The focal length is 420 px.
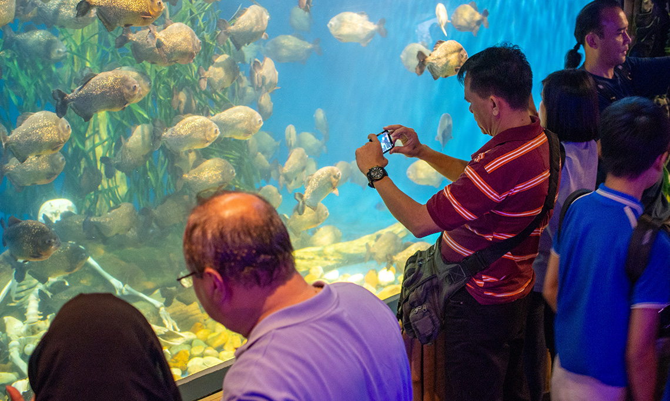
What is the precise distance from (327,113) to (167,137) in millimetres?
41352

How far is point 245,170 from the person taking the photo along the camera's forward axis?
311 inches

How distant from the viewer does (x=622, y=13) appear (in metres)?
2.72

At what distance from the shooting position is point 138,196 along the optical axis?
293 inches

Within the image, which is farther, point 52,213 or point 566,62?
point 52,213

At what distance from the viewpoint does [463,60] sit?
3.37 metres

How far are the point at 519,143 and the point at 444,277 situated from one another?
0.66 m

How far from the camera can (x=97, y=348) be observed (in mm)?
964

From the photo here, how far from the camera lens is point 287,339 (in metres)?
0.80

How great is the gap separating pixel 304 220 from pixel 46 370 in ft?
19.5

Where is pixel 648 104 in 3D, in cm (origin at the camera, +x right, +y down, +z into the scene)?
(109, -34, 148)

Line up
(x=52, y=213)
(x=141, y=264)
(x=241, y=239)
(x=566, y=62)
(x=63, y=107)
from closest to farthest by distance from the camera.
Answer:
1. (x=241, y=239)
2. (x=566, y=62)
3. (x=63, y=107)
4. (x=141, y=264)
5. (x=52, y=213)

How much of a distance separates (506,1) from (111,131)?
14.4 m

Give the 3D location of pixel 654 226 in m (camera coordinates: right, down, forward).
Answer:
(1.01, 0.08, 1.35)

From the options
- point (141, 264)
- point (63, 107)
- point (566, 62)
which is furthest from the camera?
point (141, 264)

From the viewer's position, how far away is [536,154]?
1728mm

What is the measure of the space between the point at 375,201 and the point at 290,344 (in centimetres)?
2475

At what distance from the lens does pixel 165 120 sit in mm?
6957

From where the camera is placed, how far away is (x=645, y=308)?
135 cm

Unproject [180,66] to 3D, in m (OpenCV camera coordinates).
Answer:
(-2.56, -2.23, 7.02)

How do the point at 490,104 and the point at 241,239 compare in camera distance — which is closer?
the point at 241,239

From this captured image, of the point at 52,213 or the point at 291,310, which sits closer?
the point at 291,310

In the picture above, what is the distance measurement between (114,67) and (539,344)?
258 inches
